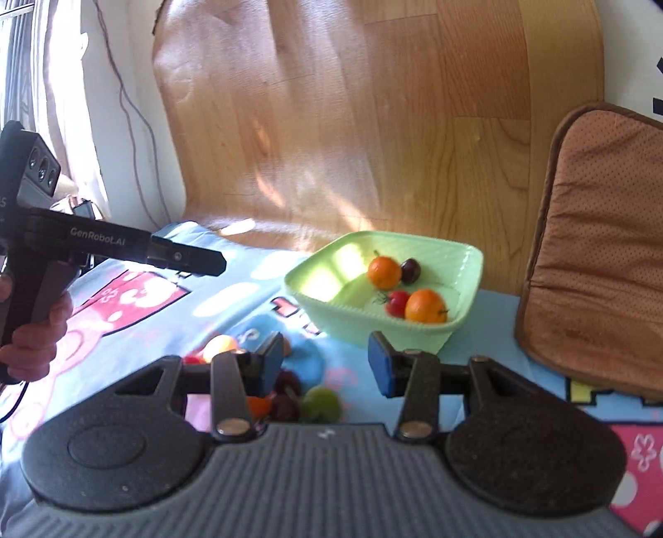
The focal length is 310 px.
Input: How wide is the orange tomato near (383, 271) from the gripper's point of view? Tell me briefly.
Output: Around 4.0 cm, I'd say.
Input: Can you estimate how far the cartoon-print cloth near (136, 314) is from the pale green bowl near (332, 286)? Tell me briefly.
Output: The distance is about 26.4 cm.
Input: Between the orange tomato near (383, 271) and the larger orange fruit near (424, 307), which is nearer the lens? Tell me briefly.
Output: Pretty sure it's the larger orange fruit.
